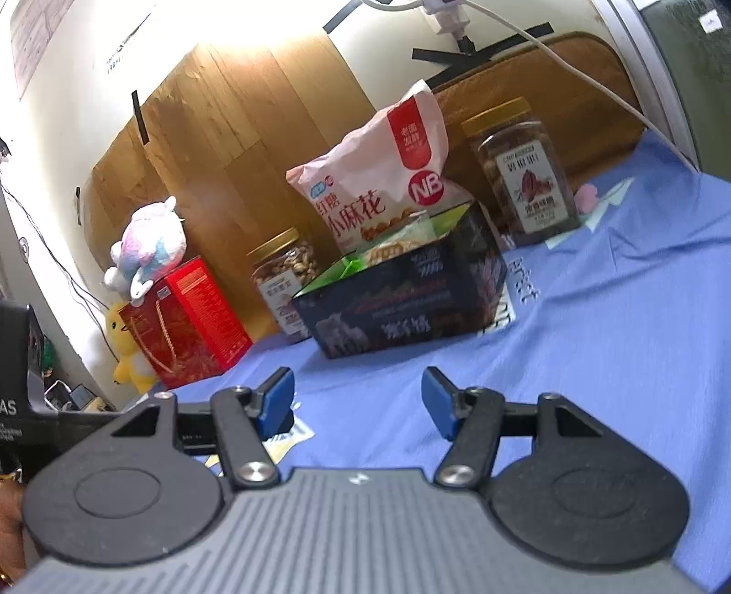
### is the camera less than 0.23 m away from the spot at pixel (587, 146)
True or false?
False.

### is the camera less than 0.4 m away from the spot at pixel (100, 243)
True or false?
False.

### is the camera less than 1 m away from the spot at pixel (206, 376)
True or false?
True.

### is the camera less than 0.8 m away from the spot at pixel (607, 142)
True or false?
True.

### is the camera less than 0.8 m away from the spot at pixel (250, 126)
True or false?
True.

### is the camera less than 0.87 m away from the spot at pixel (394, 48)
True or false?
True.

